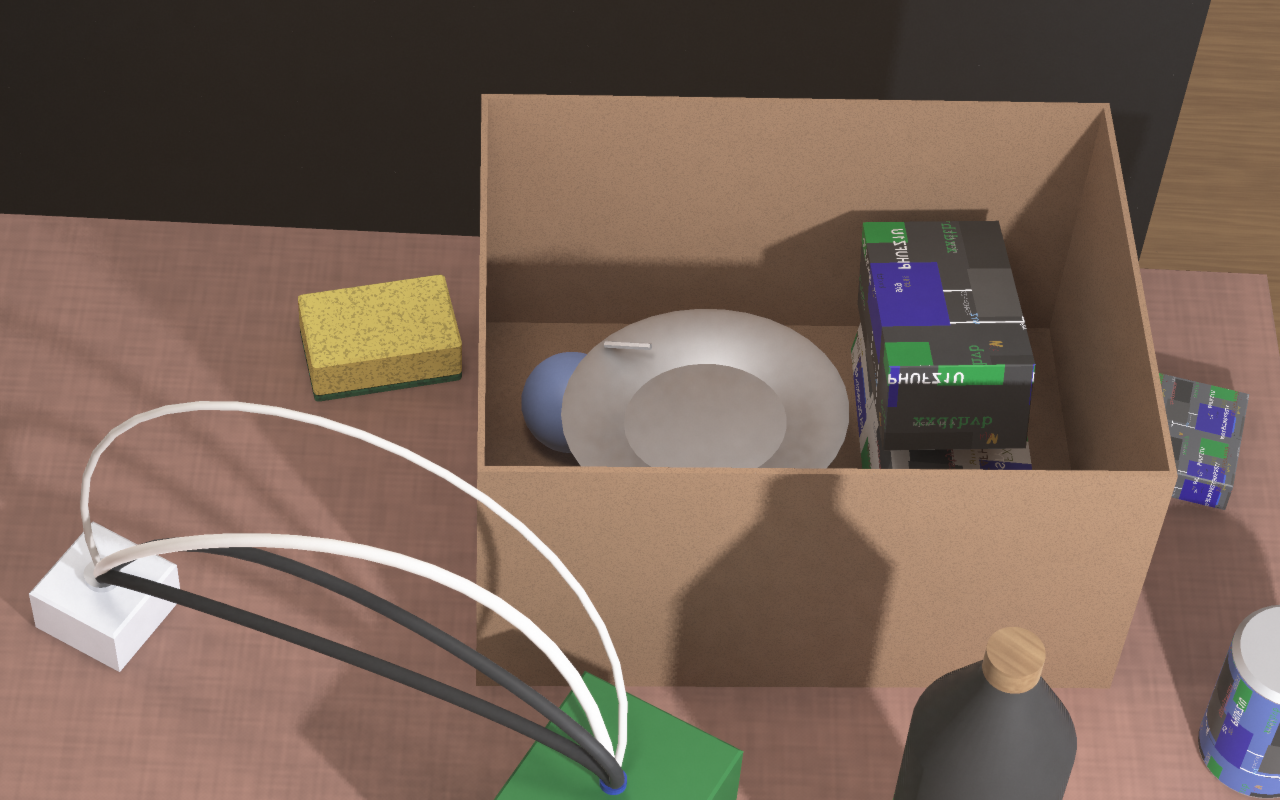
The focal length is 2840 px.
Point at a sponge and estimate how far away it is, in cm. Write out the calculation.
Location: (380, 337)
Edge pixels: (304, 349), (456, 326)
Apparent span = sqrt((456 - 304)^2 + (349 - 326)^2) = 154 px
Actual span ≈ 10.2 cm
Depth = focal length * actual span / apparent span = 2840 * 10.2 / 154 = 188.1 cm
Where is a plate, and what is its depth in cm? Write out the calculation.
Location: (706, 396)
Edge pixels: (566, 388), (845, 388)
Apparent span = 845 - 566 = 279 px
Actual span ≈ 17.8 cm
Depth = focal length * actual span / apparent span = 2840 * 17.8 / 279 = 181.2 cm
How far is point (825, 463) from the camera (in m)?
1.768
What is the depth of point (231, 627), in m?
1.794
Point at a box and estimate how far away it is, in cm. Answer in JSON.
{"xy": [944, 336], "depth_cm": 175.8}
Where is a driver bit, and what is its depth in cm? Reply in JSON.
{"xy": [627, 345], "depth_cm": 183.6}
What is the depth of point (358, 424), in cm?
190.1
